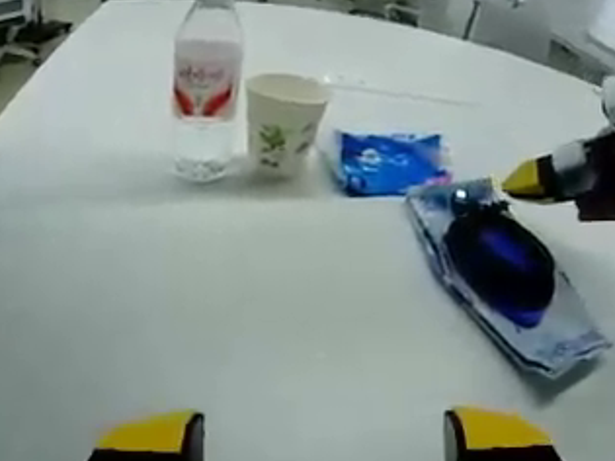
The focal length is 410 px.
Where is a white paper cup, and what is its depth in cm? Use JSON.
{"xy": [286, 104], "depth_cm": 31.9}
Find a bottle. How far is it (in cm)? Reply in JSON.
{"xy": [207, 40], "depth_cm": 27.1}
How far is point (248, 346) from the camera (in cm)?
24.1
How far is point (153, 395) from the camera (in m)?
0.202
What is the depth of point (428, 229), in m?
0.351
